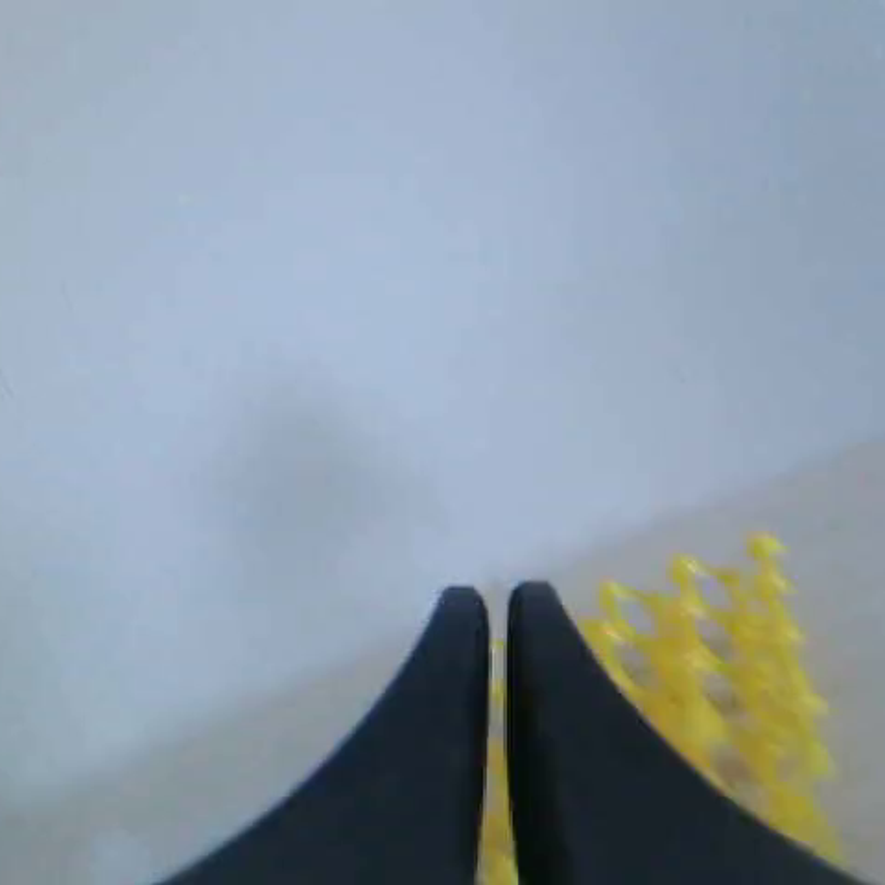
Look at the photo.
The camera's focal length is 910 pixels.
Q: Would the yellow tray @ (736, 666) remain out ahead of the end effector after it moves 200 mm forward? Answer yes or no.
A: yes
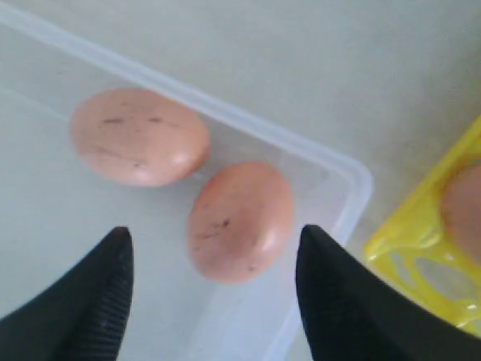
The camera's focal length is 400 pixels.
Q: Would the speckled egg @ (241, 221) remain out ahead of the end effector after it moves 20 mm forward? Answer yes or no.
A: yes
